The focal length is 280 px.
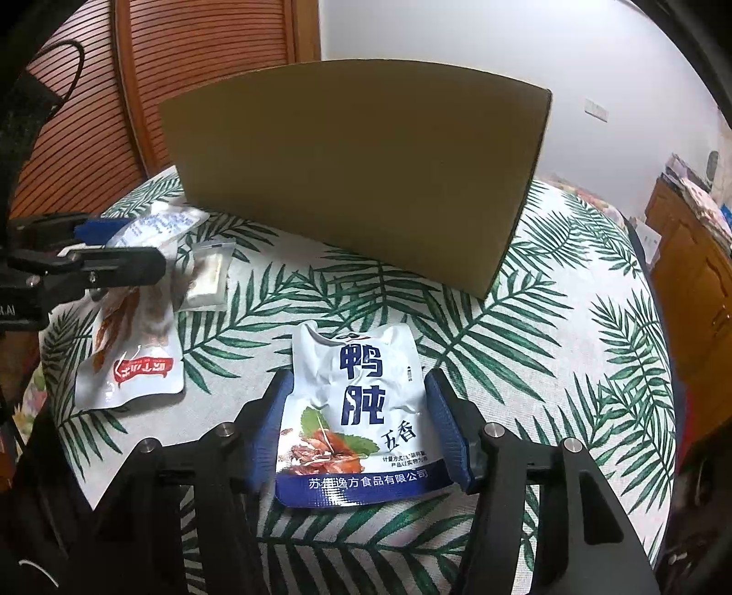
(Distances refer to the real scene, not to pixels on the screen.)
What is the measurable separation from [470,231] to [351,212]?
7.2 centimetres

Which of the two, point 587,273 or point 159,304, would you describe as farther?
point 587,273

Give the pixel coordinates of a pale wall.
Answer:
(503, 41)

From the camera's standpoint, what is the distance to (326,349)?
122 mm

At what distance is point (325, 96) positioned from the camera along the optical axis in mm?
112

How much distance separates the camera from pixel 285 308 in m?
0.160

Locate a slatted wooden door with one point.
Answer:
[182, 68]

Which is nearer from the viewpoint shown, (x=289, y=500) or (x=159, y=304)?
(x=289, y=500)

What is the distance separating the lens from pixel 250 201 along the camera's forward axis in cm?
20.5

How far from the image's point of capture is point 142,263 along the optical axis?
10.3 centimetres

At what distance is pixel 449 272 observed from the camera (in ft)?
0.522

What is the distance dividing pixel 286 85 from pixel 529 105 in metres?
0.119

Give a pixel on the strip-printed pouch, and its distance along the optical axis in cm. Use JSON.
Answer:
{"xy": [133, 361], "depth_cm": 11.7}

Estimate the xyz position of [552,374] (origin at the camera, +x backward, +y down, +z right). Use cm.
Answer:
(-12.6, 3.9, 10.8)

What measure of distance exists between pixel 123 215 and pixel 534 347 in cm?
46.4

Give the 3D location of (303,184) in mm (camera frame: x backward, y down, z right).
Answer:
(-165, -76, -35)

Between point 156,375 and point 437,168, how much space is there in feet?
0.576

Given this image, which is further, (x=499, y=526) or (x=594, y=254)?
(x=594, y=254)

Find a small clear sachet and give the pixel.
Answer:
(208, 279)

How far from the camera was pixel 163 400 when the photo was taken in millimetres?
117

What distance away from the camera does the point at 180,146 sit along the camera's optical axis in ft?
0.639
